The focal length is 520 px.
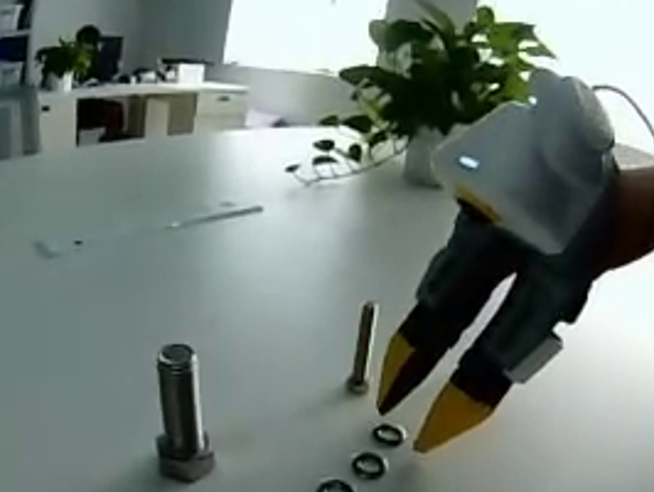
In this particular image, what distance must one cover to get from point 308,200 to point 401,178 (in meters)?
0.314

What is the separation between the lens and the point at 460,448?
11.23 inches

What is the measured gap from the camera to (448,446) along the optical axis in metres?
0.286

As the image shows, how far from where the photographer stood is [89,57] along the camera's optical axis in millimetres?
2743

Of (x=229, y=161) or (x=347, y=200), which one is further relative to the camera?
(x=229, y=161)

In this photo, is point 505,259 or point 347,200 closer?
point 505,259

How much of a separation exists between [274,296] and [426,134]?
22.04 inches

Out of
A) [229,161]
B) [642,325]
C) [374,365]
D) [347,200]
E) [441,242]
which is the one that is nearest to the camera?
[374,365]

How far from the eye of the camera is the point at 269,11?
12.576 ft

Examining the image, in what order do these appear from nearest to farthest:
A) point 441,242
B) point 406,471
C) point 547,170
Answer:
point 547,170, point 406,471, point 441,242

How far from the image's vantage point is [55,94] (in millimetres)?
2335

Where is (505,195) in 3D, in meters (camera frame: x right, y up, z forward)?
(0.074, 0.023, 0.211)

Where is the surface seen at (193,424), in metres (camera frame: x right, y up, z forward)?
(-0.067, -0.084, 0.238)

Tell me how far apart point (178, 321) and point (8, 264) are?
0.757ft

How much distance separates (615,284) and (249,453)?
576 mm

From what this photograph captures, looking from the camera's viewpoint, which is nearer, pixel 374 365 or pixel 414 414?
pixel 414 414

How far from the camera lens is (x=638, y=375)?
396 millimetres

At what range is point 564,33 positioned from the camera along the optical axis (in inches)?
93.81

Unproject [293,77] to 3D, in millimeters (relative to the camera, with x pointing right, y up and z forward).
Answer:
(-263, 1240, 3683)

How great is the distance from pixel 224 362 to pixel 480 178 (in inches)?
8.59

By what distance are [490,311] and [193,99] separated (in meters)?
2.968

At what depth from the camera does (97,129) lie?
3.132 metres

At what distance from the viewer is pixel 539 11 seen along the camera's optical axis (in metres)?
2.445
